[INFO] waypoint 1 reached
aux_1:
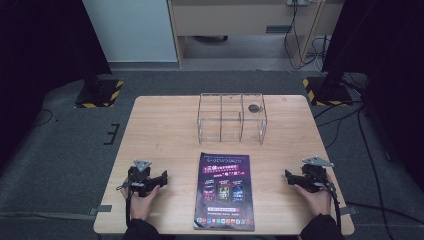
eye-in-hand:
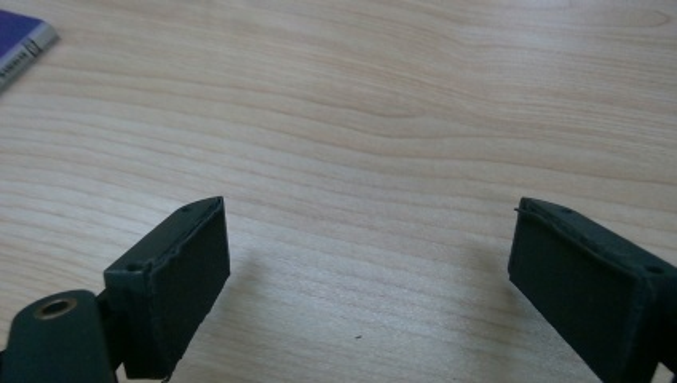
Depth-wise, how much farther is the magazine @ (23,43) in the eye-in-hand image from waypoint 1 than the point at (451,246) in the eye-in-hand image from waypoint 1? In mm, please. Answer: 35 millimeters
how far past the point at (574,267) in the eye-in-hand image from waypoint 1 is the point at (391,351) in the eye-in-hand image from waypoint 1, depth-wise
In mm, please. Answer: 27 millimeters
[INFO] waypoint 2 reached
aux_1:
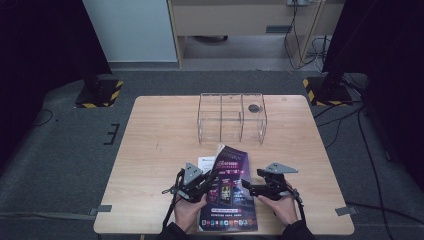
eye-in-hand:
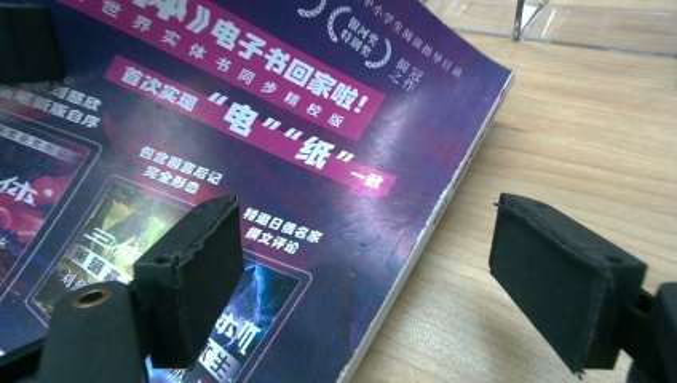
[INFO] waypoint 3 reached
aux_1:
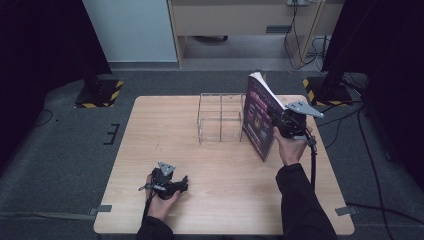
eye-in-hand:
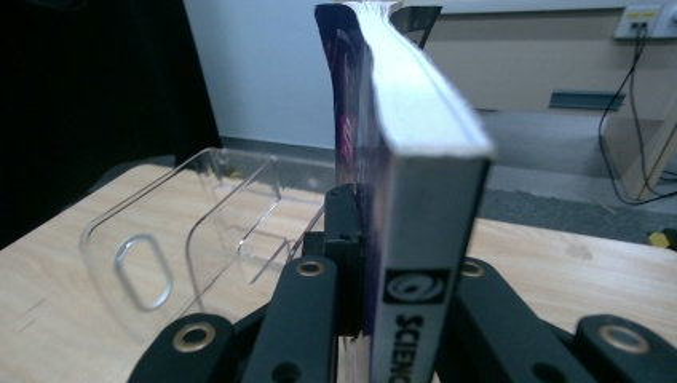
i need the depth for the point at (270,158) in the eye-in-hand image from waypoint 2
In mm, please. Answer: 134 millimeters
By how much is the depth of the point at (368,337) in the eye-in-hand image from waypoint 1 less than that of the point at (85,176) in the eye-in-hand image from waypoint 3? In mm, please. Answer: 1395 millimeters
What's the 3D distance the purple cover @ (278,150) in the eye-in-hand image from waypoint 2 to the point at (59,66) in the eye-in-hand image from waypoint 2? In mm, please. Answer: 80 millimeters
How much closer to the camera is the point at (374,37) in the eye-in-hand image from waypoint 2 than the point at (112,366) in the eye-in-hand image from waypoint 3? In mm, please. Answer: 177 millimeters
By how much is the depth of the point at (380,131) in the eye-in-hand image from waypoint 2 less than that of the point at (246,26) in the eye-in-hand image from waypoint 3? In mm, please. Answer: 1359 millimeters
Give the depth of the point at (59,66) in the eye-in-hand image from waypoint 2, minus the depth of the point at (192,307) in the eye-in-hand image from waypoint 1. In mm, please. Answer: 46 millimeters
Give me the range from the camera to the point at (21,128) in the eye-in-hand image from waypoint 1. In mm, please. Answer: 133 millimeters
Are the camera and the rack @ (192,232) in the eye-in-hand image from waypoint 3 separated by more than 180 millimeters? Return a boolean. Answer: true
